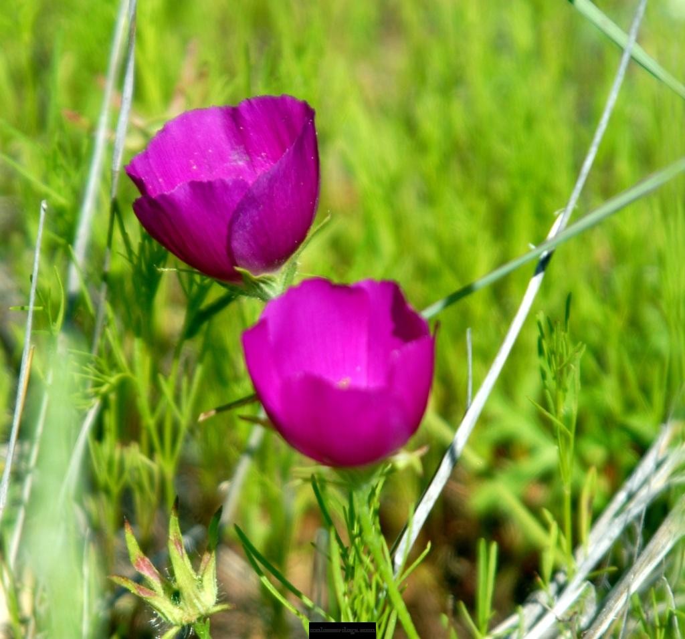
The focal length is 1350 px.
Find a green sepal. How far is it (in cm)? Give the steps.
Position in the image: (180, 557)
Edges: (176, 497), (184, 601)
Apparent span = sqrt((184 - 176)^2 + (601 - 497)^2) = 104 px
Real span: about 2.3 cm
Depth = focal length * real span / apparent span = 1350 * 2.3 / 104 = 29.9 cm
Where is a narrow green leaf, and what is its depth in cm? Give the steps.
Position in the image: (277, 575)
Edges: (235, 528), (332, 619)
Apparent span = sqrt((332 - 235)^2 + (619 - 528)^2) = 133 px
Real span: about 3.1 cm
Depth = focal length * real span / apparent span = 1350 * 3.1 / 133 = 31.5 cm
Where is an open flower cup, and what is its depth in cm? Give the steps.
Position in the image: (231, 185)
Edges: (149, 233), (315, 135)
Apparent span = sqrt((315 - 149)^2 + (233 - 135)^2) = 193 px
Real span: about 4.3 cm
Depth = focal length * real span / apparent span = 1350 * 4.3 / 193 = 30.1 cm
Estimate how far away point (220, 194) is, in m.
0.294
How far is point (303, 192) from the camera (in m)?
0.298
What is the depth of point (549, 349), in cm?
32.2
